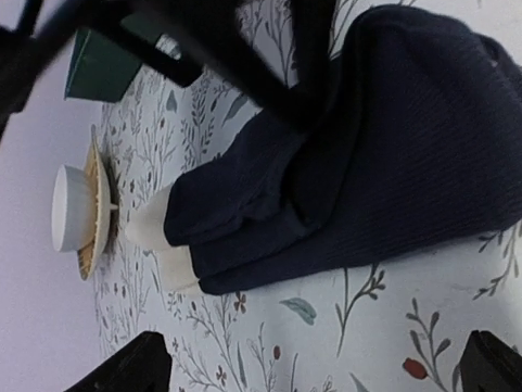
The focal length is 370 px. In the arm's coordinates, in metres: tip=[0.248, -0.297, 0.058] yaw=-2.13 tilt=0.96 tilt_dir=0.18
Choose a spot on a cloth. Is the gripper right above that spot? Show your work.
Cloth: pixel (456, 155)
Where the gripper would land: (412, 323)
Gap right in the image: about 0.028 m
Gap up in the image: about 0.059 m
Image right, in the arm's axes = (cos(yaw), sin(yaw)) = (cos(-2.13), sin(-2.13)) = (-0.531, -0.848)
Image up, in the arm's axes = (-sin(yaw), cos(yaw)) = (0.848, -0.531)
Move = gap right * image right + gap up * image up = 0.028 * (-0.531, -0.848) + 0.059 * (0.848, -0.531) = (0.035, -0.055) m
Goal = tip + move = (0.248, -0.297) + (0.035, -0.055) = (0.283, -0.352) m
Distance to move = sqrt(0.035^2 + (-0.055)^2) = 0.065 m
Lined up (within 0.02 m)? 0.065 >= 0.02, so no
